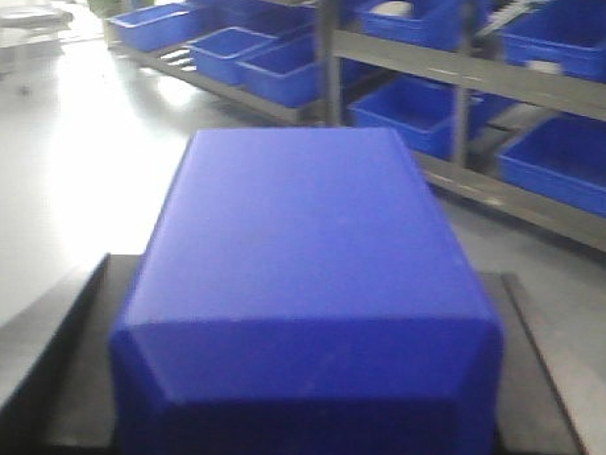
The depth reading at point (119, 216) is 7.8 feet.
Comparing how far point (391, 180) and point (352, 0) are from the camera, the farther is point (352, 0).
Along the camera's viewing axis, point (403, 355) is 0.2 feet out.
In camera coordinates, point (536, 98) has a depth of 6.2 feet.
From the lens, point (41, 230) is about 7.5 feet away.
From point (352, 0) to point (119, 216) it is 3.9 feet.
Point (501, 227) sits 7.3 feet from the camera.
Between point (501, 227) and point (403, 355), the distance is 7.4 feet.
